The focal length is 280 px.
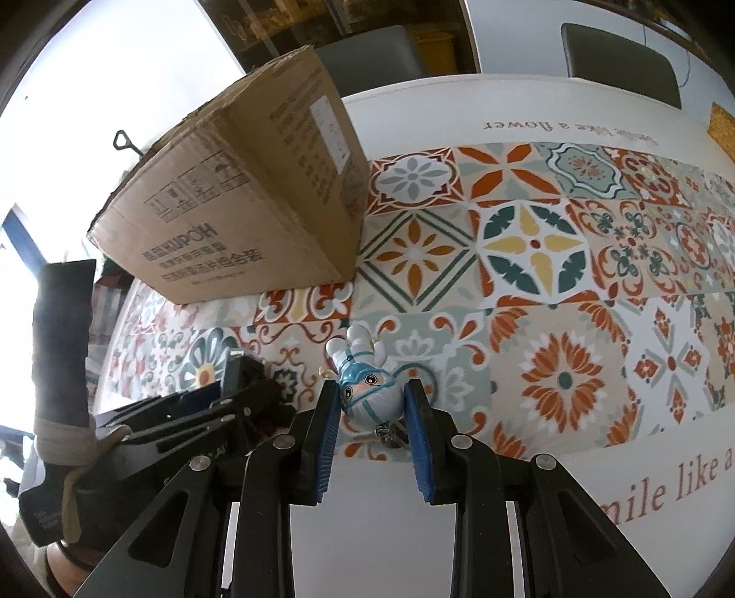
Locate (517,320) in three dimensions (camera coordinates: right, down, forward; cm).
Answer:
(8.9, 0.2, 15.9)

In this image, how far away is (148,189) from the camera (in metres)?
0.119

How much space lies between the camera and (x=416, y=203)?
0.232m

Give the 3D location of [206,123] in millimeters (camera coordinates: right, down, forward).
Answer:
(-74, -86, 88)

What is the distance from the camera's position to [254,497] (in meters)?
0.053

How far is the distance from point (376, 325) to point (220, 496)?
0.144 m

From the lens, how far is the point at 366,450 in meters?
0.154

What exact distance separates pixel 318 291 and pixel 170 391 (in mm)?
191

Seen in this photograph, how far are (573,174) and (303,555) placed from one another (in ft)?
1.239

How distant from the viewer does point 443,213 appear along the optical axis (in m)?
0.216

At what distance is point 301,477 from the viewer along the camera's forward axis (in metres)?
0.068

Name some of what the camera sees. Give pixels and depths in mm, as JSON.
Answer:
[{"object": "small white-and-blue rabbit figurine", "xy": [363, 382], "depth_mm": 111}, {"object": "desk", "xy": [528, 106], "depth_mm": 267}]

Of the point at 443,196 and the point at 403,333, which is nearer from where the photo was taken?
the point at 403,333

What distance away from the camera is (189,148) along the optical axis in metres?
0.098

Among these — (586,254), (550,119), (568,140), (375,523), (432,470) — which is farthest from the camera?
(550,119)

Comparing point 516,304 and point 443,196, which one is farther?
point 443,196

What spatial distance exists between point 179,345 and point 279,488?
270 millimetres

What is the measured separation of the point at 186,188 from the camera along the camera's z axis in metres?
0.122
